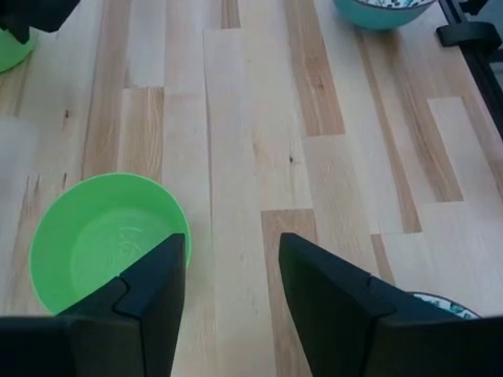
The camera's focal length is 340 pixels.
[request] The blue-and-white patterned mini bowl at pixel (376, 15) doesn't move. Which way, right or left, does the plain green bowl at pixel (118, 214) need to travel in the image to reach it?
1) right 2) left
[reply] 1)
[request] up or down in the image to move the gripper away from the blue-and-white patterned mini bowl at pixel (376, 15)?
1) down 2) up
[reply] 1)
[request] To place the plain green bowl at pixel (118, 214) at the blue-and-white patterned mini bowl at pixel (376, 15), would a person move it down or up in the picture?
1) down 2) up
[reply] 2)
[request] moving the gripper 21 in forward: do the fingertips end up past the blue-and-white patterned mini bowl at pixel (376, 15)?
1) Yes 2) No
[reply] 1)
[request] Would the fingertips undershoot the plain green bowl at pixel (118, 214) if the gripper advanced 20 in?
1) No 2) Yes
[reply] 1)
